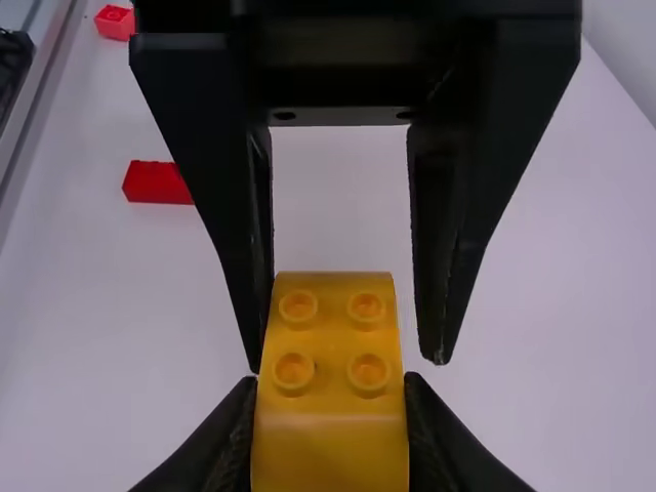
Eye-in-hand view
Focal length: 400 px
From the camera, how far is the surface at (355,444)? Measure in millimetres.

77 mm.

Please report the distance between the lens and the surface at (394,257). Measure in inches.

13.3 in.

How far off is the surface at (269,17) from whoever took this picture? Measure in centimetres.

7.2 cm.

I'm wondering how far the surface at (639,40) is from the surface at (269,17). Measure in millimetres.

634 mm.

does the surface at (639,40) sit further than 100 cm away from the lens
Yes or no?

No.

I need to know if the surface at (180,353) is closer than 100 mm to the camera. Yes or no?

No.

